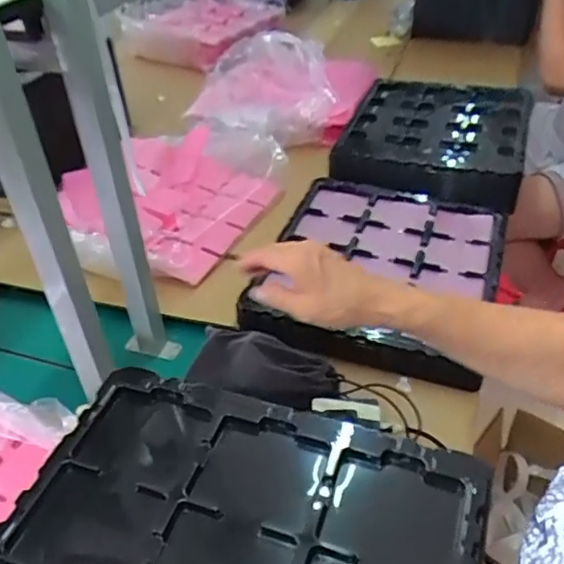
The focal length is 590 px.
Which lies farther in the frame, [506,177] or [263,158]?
[263,158]

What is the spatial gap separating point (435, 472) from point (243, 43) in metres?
1.181

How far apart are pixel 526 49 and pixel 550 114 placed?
17.0 centimetres

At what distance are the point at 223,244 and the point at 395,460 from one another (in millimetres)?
564

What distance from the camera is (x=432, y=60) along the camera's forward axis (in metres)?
1.412

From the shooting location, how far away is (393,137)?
3.510 ft

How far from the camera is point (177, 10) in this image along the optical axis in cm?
155.5

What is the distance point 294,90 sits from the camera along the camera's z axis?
1.152 m

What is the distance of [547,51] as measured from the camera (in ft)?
3.770

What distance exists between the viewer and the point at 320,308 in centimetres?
51.3

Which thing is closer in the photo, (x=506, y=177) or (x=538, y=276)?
(x=506, y=177)

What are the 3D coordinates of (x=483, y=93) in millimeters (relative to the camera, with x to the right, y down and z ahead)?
(403, -377, 1180)

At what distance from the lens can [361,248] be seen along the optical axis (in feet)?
2.922

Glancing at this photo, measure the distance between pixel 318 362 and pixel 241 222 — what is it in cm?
34.1

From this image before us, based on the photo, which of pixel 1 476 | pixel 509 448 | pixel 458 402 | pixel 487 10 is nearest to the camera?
pixel 1 476

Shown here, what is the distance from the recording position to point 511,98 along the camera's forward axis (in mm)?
1154

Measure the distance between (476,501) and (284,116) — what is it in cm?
85.7

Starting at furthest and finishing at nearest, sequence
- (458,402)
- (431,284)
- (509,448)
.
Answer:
(509,448)
(431,284)
(458,402)

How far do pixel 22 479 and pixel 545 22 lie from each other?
118.3cm

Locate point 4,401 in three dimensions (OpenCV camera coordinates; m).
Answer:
(-0.324, 0.139, 0.689)

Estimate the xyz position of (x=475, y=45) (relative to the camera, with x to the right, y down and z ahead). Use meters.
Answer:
(0.482, -0.590, 1.472)

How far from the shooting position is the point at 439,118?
113.0 centimetres
